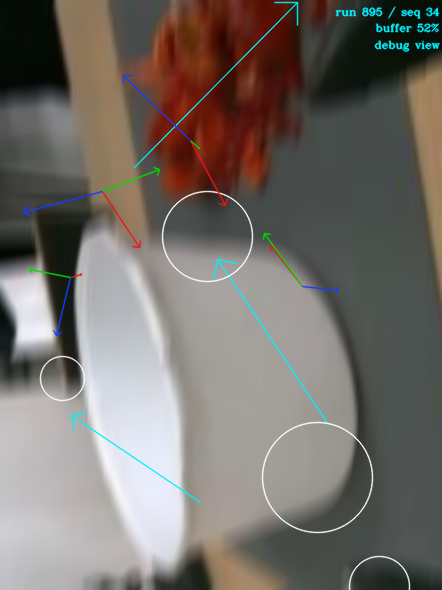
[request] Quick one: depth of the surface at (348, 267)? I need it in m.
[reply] Approximately 0.323 metres.
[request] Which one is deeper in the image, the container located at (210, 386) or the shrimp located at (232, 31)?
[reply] The shrimp.
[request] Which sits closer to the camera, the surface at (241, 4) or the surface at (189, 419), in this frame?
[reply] The surface at (189, 419).
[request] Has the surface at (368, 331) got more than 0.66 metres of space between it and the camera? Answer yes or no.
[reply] No.
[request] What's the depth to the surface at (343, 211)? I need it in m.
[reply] Approximately 0.322 metres.
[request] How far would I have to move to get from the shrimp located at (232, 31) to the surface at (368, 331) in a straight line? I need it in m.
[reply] Approximately 0.192 metres.
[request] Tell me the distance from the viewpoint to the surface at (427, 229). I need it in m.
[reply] Approximately 0.272 metres.
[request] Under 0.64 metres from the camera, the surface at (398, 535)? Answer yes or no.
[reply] Yes.
